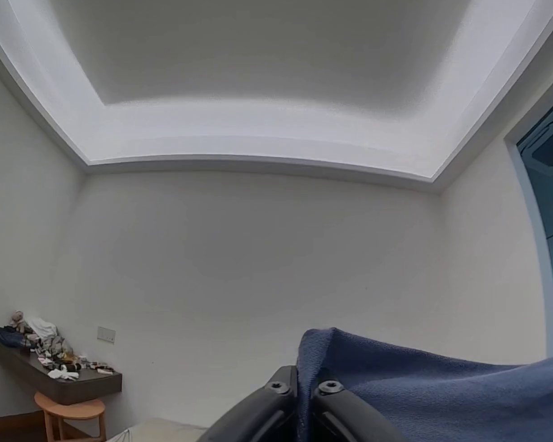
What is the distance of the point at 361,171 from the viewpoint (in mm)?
1799

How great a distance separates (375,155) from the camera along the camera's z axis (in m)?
1.908

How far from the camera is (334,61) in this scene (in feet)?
4.608

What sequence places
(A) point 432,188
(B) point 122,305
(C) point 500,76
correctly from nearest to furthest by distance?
(C) point 500,76 → (B) point 122,305 → (A) point 432,188

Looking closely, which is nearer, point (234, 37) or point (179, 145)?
point (234, 37)

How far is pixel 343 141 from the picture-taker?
6.437 feet

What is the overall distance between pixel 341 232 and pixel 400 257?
45.8cm

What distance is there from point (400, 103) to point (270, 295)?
1.604 meters

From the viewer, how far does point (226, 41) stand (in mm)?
1362

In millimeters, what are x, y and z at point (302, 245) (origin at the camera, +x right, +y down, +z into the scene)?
(172, 163, 1715)

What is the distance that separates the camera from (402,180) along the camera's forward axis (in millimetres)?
1804

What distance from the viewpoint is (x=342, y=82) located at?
153.3cm

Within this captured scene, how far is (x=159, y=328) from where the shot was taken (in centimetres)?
151.8

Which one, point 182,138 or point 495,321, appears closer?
point 495,321

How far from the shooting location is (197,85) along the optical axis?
1.685 m

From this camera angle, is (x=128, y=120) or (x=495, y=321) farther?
(x=128, y=120)

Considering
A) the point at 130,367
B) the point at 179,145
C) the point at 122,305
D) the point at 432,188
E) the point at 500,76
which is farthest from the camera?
the point at 179,145

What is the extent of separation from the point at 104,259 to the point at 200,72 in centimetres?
155.2

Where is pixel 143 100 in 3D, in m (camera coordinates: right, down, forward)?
(-1.088, -0.994, 1.799)

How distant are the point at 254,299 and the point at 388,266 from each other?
0.940 m

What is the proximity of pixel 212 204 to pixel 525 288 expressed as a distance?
204.6 cm

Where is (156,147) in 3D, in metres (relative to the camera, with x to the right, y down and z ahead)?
(-1.045, -0.659, 2.058)

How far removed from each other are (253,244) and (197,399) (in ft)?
3.611
